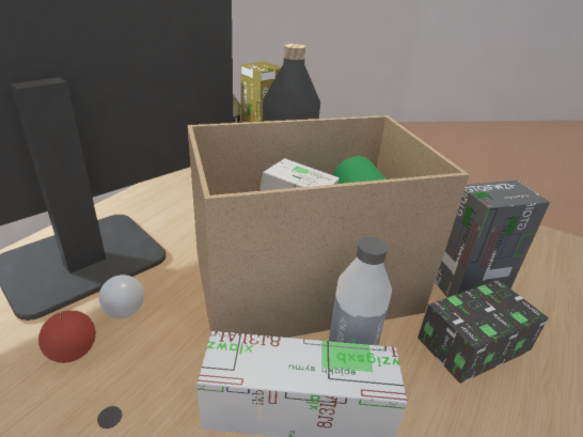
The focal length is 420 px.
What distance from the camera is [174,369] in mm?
500

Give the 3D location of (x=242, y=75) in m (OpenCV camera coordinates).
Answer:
(-0.107, -0.314, 0.922)

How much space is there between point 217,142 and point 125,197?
0.331 m

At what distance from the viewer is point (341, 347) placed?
0.446m

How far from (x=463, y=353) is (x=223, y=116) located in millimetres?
509

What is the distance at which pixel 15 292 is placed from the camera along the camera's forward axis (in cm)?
57.4

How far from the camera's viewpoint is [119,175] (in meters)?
0.630

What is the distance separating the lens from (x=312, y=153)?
0.638 meters

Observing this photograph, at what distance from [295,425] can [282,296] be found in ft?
0.464

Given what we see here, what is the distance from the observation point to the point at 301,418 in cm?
42.0

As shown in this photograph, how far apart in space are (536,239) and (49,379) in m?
0.800

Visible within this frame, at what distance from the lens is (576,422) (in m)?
0.478

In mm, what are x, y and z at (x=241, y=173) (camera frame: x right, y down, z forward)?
(-74, -67, 622)

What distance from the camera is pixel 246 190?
2.100ft

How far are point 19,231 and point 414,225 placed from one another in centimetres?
84.6

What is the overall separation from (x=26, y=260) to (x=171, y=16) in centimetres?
42.0

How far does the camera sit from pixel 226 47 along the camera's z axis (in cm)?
66.5

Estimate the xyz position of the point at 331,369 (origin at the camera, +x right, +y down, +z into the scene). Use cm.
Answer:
(4.0, 15.0, 42.3)
